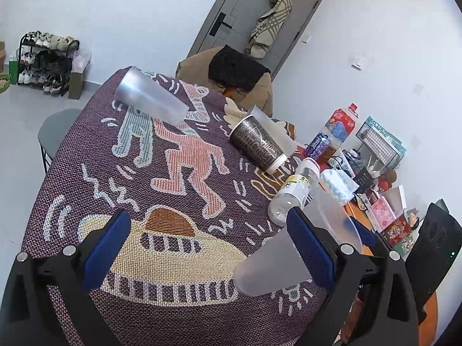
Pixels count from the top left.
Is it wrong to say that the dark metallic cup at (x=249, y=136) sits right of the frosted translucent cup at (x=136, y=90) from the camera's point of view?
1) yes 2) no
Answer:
2
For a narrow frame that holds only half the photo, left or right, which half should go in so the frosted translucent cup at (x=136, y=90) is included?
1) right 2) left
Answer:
2
